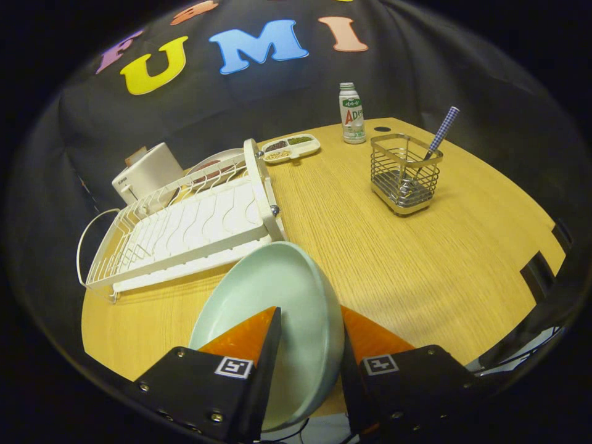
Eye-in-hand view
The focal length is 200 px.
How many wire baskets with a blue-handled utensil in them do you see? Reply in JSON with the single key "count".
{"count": 1}
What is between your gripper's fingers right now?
A pale green dish
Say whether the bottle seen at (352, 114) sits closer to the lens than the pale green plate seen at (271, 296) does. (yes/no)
no
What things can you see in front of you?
I can see a pale green dish, a white dish rack, a white toaster-like object, a divided tray, a small white bottle and a wire basket with a blue-handled utensil on a wooden table, with colourful letters on a dark backdrop.
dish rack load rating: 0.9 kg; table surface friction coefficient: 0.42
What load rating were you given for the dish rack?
The dish rack's load rating was given as 0.9 kg.
